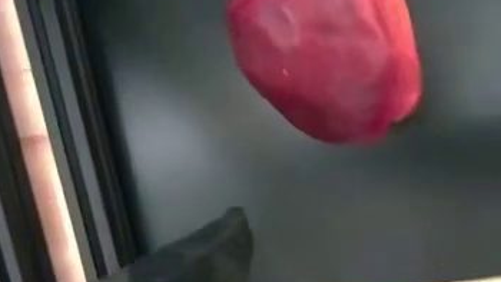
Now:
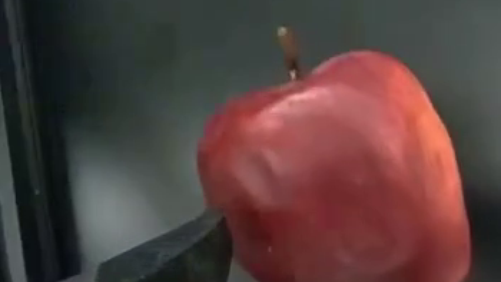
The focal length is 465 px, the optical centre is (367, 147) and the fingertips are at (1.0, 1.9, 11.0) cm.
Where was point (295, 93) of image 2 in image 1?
out of view
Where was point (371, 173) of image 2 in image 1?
[351, 17]
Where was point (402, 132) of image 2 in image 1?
out of view
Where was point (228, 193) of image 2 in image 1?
[252, 37]
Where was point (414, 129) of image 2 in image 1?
out of view
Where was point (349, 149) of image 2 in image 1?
[336, 1]
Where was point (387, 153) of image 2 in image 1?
[361, 3]
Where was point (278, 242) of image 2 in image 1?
[290, 73]
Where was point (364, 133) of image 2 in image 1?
out of view
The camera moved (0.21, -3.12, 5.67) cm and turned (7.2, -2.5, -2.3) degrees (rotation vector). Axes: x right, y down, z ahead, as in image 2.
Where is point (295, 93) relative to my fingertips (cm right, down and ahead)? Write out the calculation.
Match in image 1: out of view, so can't triangulate
Depth by eye ≈ 11.5 cm
Right of the camera = (x - centre x) × depth / focal length = (295 - 367) × 11.5 / 465 = -1.8 cm
Down from the camera = (y - centre y) × depth / focal length = (93 - 147) × 11.5 / 465 = -1.3 cm
From the fingertips = (right, down, depth) - fingertips = (-1.8, -1.3, 11.5) - (1.0, 1.9, 11.0) = (-2.8, -3.2, 0.5) cm
Would closing now pinch that exact spot? no
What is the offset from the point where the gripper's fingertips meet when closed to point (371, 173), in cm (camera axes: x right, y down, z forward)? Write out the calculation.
Match in image 1: (351, 17)
Lens distortion: small
With the camera's turn undone = (351, 17) rotated by (-7.2, 2.5, 2.3) degrees = (375, 78)
Disparity in y = 78 - 173 = -95 px
Pixels from centre = 78 - 147 = -69 px
Depth = (focal length × move down - pixels from centre × move ahead) / disparity = (465 × (-3.12) - (-69) × 5.67) / (-95) = (-1450.8 - (-391.23)) / (-95) = -1059.57 / (-95) = 11.2 cm
Right of the camera = (x - centre x) × depth / focal length = (371 - 367) × 11.2 / 465 = 0.1 cm
Down from the camera = (y - centre y) × depth / focal length = (173 - 147) × 11.2 / 465 = 0.6 cm
From the fingertips = (right, down, depth) - fingertips = (0.1, 0.6, 11.2) - (1.0, 1.9, 11.0) = (-0.9, -1.3, 0.2) cm
Would closing now pinch that exact spot? maybe
